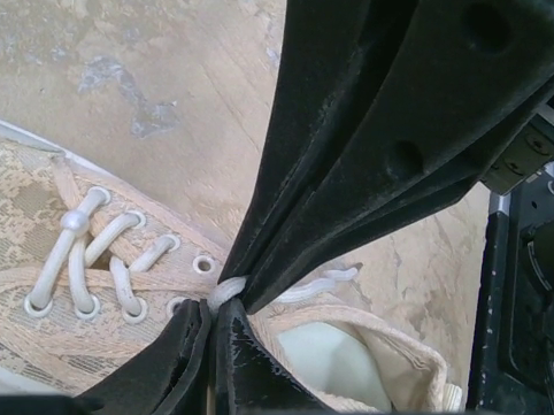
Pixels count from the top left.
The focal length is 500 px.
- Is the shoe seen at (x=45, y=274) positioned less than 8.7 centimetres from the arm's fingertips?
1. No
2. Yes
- 2.
